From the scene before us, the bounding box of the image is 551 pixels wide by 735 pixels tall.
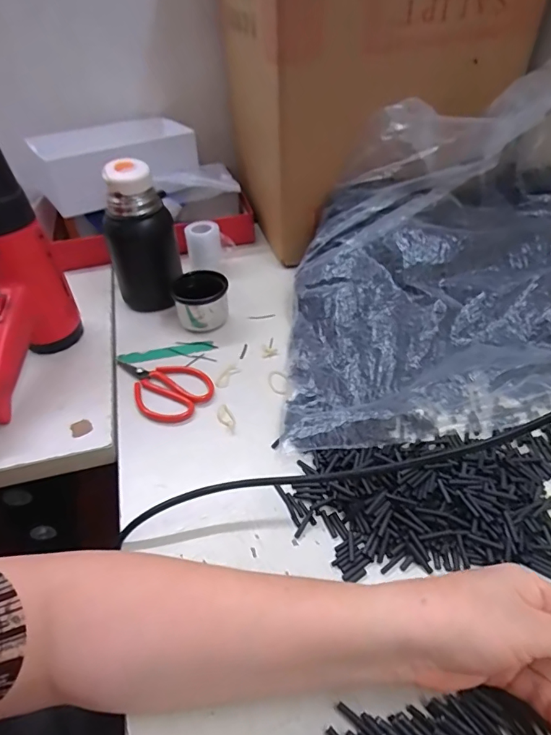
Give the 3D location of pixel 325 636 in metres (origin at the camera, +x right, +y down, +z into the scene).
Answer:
(0.028, 0.151, 0.253)

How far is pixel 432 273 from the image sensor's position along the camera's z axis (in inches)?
20.79

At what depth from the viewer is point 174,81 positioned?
109.8cm

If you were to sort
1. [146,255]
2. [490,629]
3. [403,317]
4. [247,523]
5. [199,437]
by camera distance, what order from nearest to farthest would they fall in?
[490,629] → [247,523] → [199,437] → [403,317] → [146,255]

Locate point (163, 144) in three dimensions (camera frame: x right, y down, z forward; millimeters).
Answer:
(-165, -327, 691)

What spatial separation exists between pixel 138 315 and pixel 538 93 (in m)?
0.520

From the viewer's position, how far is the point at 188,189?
70.1cm

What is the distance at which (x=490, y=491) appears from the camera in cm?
37.4

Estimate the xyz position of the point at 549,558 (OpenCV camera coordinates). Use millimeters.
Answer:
(203, 142, 347)

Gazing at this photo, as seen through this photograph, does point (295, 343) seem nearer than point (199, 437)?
No

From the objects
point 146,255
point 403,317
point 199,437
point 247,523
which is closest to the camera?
point 247,523

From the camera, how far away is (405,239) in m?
0.531

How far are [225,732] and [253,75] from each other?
730 millimetres

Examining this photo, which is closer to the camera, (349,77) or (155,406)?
(155,406)

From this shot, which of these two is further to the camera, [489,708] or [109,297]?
[109,297]

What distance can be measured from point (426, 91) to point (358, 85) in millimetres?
87

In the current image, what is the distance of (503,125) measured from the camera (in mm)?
507

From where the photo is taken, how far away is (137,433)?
456 mm

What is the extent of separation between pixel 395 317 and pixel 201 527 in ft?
0.975

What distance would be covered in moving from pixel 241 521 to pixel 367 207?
15.84 inches

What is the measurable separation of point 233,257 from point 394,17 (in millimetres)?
336

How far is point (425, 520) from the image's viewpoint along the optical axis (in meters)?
0.360

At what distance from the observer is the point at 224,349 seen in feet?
1.810
